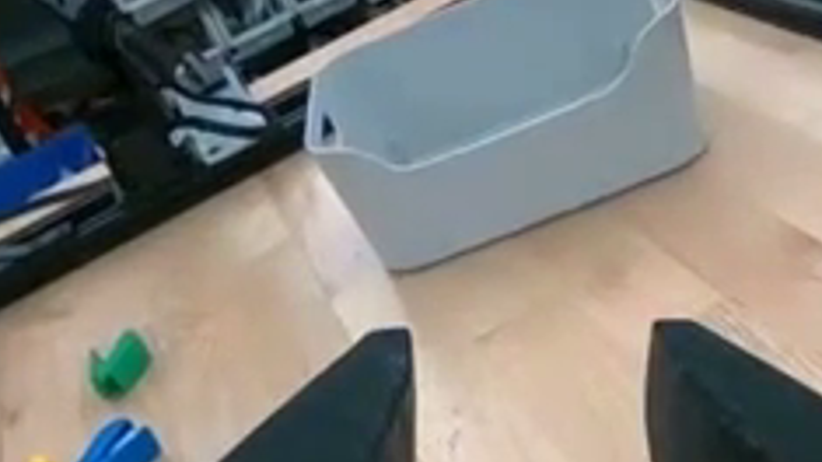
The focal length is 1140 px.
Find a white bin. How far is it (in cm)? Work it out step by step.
Pixel: (578, 131)
Edges: (331, 179), (682, 39)
Size in the image = √((682 - 331)² + (179 - 39)²) = 378 px
Actual size ≈ 17.9 cm
Depth = focal length · actual size / size in the image = 1140 · 17.9 / 378 = 54.0 cm
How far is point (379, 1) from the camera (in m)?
2.451
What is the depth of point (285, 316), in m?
0.595
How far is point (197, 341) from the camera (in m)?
0.611
